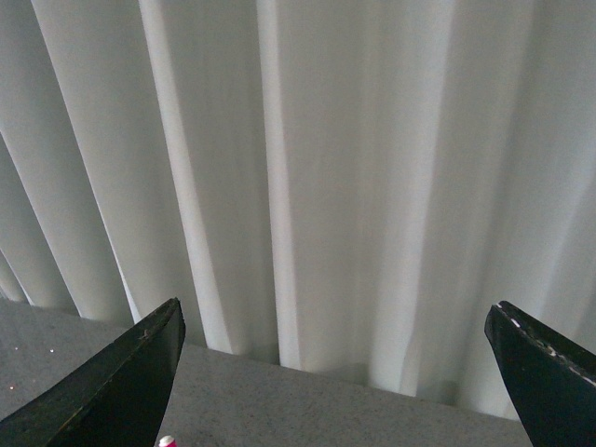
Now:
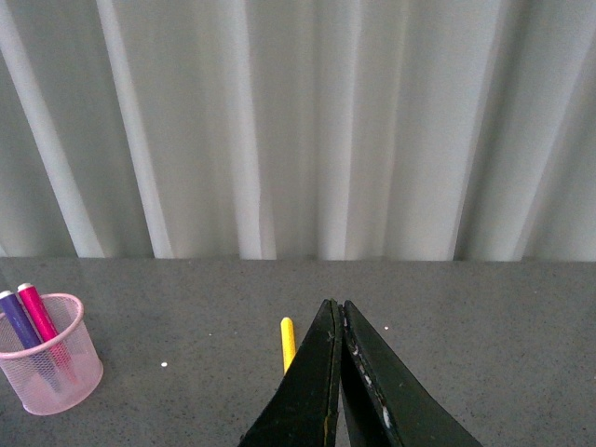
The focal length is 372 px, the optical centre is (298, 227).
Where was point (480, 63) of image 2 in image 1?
out of view
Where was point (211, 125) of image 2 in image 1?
[363, 247]
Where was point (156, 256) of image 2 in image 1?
[283, 362]
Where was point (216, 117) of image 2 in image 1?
[370, 241]
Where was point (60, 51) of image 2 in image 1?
[221, 168]
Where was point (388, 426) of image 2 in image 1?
on the gripper
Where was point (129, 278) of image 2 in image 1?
[256, 392]
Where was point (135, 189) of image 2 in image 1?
[270, 290]
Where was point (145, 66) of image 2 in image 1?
[305, 194]
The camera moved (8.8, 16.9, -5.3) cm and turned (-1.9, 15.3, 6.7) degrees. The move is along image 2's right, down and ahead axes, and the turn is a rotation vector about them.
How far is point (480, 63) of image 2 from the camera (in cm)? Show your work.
In image 1: out of view, so can't triangulate
Estimated depth ≈ 47.4 cm
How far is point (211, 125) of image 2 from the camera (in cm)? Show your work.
In image 1: (363, 247)
Lens distortion: small
Without the rotation = (363, 247) rotated by (1.9, -15.3, -6.7) degrees = (264, 233)
Shift in y = 233 - 125 = 108 px
Pixels from centre = 233 - 227 = 6 px
Depth = (focal length * move down - pixels from centre * move ahead) / shift = (372 * 16.9 - 6 * (-5.3)) / 108 = (6286.8 - (-31.8)) / 108 = 6318.6 / 108 = 58.5 cm
